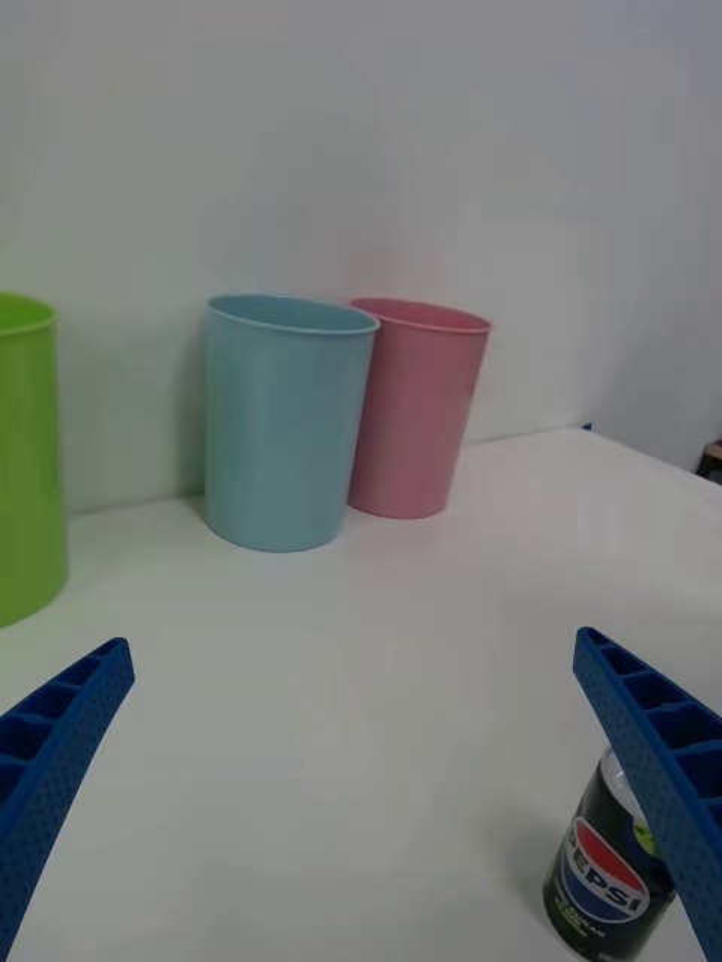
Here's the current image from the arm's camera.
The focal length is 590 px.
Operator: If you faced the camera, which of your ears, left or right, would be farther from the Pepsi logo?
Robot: right
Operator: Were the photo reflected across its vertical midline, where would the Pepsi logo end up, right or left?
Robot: left
